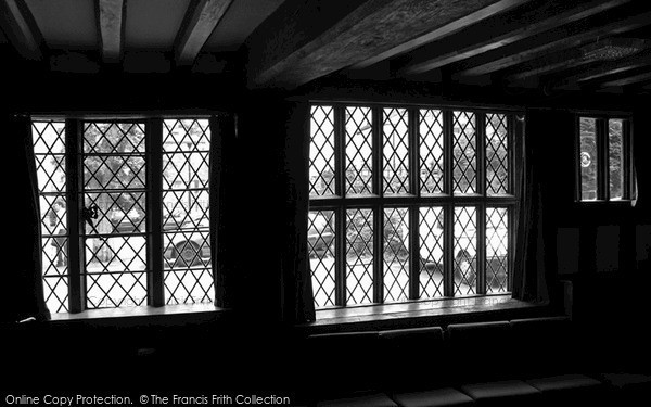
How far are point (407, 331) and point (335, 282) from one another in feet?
2.64

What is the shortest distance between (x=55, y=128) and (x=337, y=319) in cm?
274

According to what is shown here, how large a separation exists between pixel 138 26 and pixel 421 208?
293cm

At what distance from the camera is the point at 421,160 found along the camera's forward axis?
5293 mm

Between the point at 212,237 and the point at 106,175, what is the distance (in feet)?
3.25

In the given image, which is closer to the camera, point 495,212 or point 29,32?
point 29,32

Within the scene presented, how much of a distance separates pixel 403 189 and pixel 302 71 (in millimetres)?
2109

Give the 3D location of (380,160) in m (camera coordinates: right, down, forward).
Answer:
(0.50, -0.39, 5.15)

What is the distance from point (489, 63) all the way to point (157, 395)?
3.52m

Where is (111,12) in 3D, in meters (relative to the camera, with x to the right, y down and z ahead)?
(-1.07, -0.95, 2.82)

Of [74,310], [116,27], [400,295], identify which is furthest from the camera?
[400,295]

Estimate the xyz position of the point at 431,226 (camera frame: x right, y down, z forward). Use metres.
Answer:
(1.00, 0.22, 5.35)

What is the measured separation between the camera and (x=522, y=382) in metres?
4.72

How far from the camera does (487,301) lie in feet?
17.6

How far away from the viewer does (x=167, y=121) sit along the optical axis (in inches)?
183

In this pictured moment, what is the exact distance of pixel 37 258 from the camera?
13.5 ft

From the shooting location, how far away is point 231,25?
12.2 ft

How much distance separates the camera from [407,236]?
17.4 ft

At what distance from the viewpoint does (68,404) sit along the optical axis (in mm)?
4043

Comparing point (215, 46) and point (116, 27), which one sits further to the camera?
point (215, 46)

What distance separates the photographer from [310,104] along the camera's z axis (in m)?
4.58

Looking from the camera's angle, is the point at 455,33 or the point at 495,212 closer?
the point at 455,33

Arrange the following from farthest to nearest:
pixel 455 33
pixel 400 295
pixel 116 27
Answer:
1. pixel 400 295
2. pixel 455 33
3. pixel 116 27
